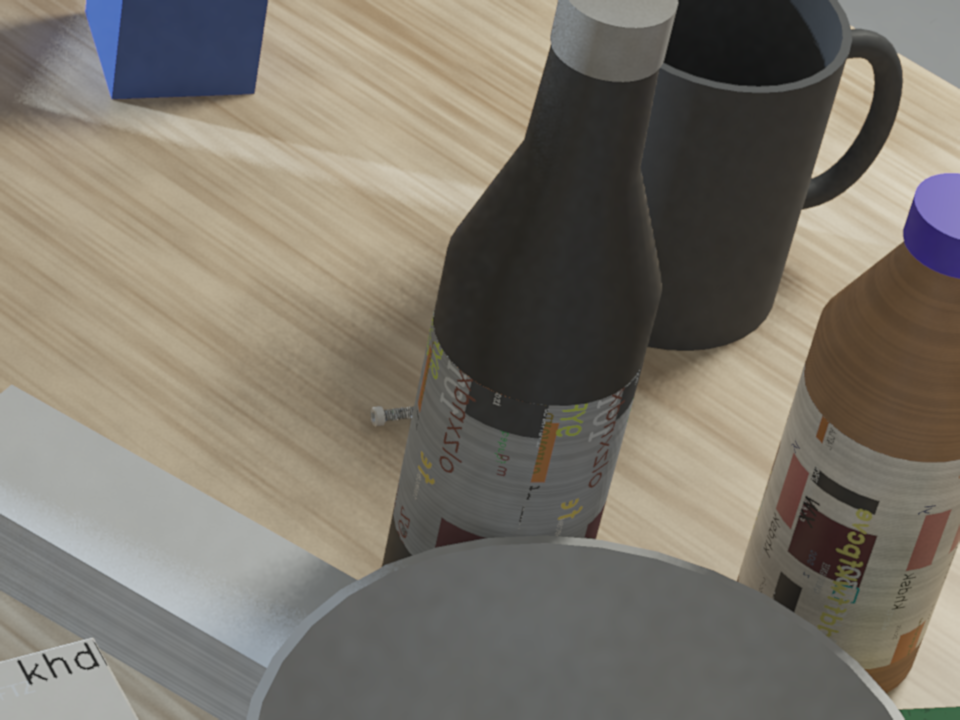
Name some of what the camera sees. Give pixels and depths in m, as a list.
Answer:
- mug [748,153]: 1.001 m

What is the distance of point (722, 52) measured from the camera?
3.512ft

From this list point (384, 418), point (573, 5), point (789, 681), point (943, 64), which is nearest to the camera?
point (573, 5)

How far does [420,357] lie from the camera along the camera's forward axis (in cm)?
103.2

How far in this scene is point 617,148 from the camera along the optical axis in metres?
0.813

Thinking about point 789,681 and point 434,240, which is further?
point 434,240

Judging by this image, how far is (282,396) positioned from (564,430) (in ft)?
0.564

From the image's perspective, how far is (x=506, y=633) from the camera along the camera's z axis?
891mm

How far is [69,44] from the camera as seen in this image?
112.6 cm

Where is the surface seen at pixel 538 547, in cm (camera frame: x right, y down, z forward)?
(1.6, 5.3, 88.3)

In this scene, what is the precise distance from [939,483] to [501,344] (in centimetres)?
13.8

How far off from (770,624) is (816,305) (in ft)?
0.749

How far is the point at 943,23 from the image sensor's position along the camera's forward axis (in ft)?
7.868

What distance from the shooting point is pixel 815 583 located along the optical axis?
91.8cm

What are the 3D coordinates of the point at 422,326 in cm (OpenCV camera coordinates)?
(-1.9, -1.1, 104.3)

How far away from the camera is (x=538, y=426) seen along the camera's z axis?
0.856 metres

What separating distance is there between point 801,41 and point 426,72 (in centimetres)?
16.2

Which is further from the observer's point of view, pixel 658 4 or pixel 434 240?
pixel 434 240
